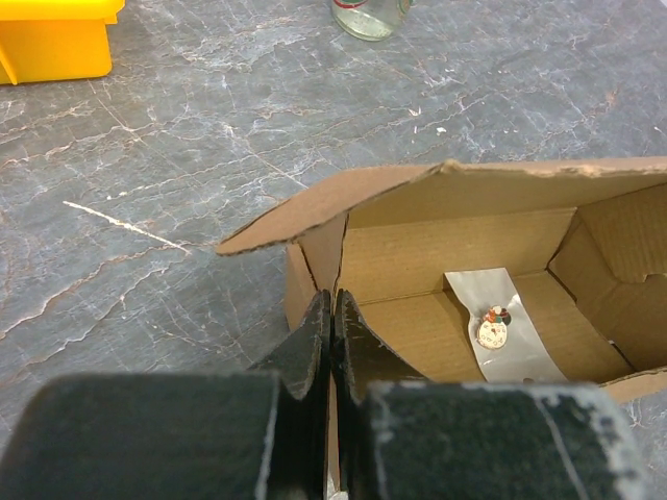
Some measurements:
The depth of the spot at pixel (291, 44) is 12 inches.
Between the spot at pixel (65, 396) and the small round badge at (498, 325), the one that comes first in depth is the spot at pixel (65, 396).
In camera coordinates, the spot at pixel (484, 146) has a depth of 13 inches.
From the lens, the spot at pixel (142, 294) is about 8 inches away.
